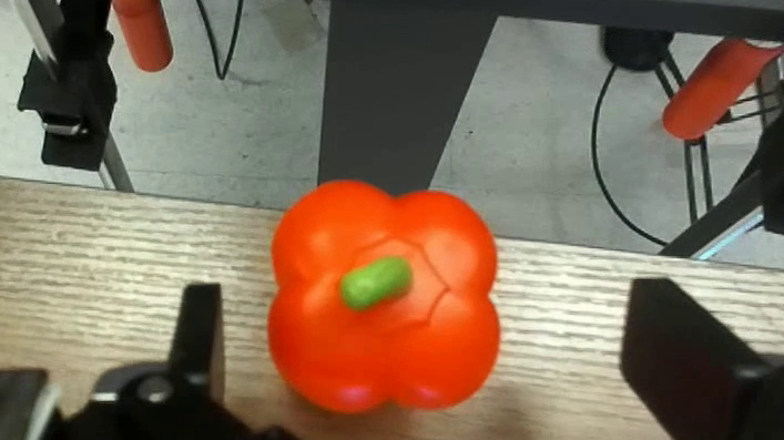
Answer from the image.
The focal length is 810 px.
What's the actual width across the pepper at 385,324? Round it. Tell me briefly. 4 cm or so.
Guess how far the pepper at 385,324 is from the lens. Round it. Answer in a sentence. It's about 15 cm away.
